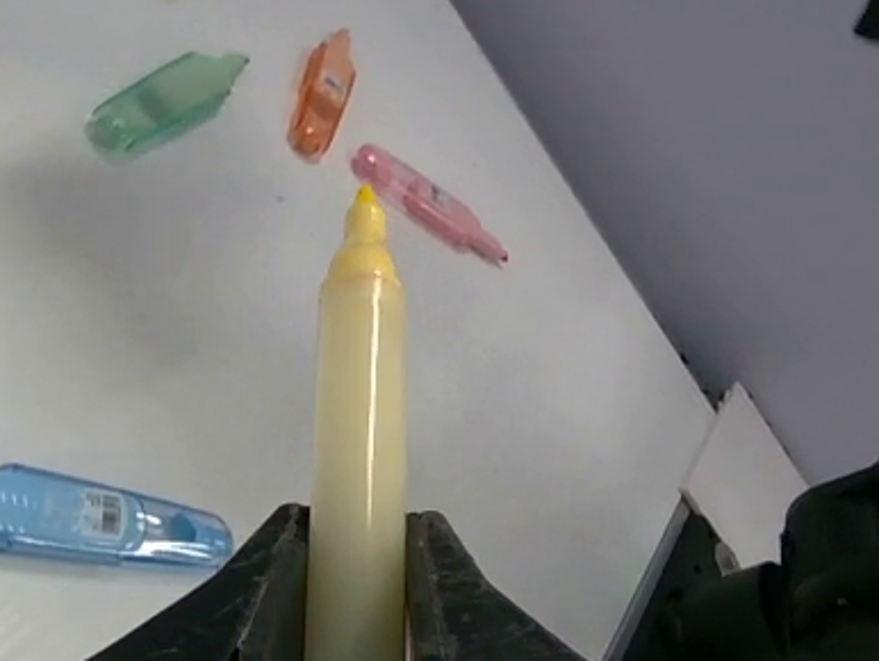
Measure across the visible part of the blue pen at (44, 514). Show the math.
True size ≈ 2.5 cm
Edges: (39, 554), (51, 473)
Size in pixels = √((51 − 39)² + (554 − 473)²) = 82 px
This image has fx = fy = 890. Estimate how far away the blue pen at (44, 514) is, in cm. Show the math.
Distance from the camera = focal length × true size ÷ size in pixels = 890 × 2.5 ÷ 82 = 27.1 cm
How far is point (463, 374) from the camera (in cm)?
46.9
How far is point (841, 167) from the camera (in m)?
0.64
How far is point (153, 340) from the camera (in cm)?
33.6
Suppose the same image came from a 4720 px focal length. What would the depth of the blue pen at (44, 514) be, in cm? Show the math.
Distance from the camera = focal length × true size ÷ size in pixels = 4720 × 2.5 ÷ 82 = 143.9 cm
